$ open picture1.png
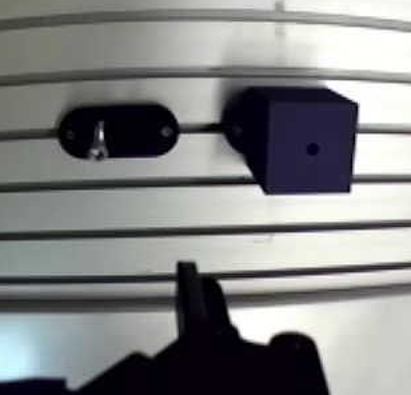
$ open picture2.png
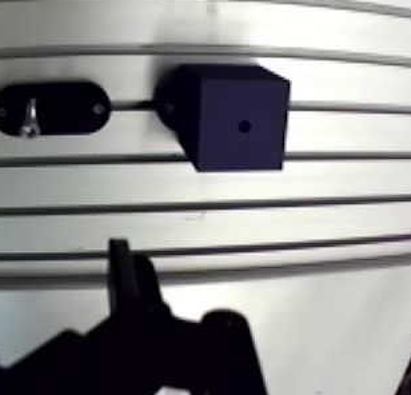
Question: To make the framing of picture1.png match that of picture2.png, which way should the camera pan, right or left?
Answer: Right.

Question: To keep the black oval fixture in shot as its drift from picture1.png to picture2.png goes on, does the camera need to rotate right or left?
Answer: Left.

